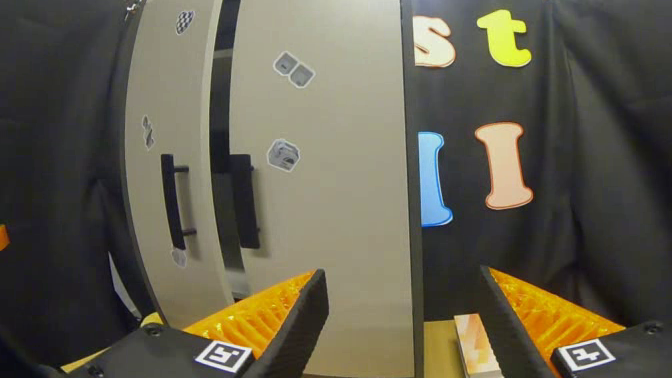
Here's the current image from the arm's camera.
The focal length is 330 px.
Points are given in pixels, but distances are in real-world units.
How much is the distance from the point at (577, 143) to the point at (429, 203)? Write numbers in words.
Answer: fifty-eight centimetres
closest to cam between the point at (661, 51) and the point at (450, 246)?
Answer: the point at (661, 51)
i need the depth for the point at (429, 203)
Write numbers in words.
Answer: eighty-four centimetres
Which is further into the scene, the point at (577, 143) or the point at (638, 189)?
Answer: the point at (577, 143)
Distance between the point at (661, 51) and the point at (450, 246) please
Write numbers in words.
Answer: eighty-nine centimetres
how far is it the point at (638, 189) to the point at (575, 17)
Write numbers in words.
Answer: seventy-two centimetres
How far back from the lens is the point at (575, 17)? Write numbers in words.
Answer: seventy-two centimetres
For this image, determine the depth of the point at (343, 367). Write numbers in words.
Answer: forty-eight centimetres
